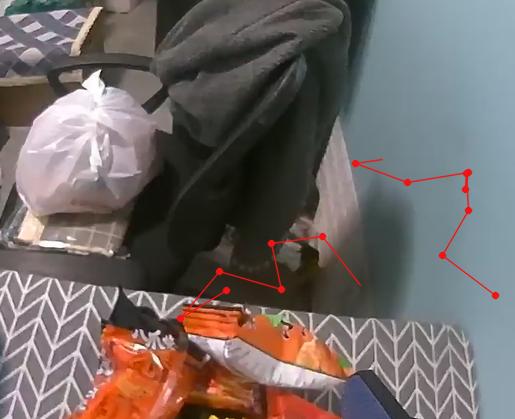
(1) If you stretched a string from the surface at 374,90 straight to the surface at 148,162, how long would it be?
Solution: around 54.5 cm
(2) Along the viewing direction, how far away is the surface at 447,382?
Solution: around 43.8 cm
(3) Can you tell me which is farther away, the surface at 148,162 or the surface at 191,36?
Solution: the surface at 148,162
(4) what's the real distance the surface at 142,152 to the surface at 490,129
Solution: around 57.5 cm
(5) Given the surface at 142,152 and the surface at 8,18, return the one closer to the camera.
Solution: the surface at 142,152
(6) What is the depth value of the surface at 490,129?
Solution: around 49.7 cm
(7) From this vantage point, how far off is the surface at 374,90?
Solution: around 92.3 cm
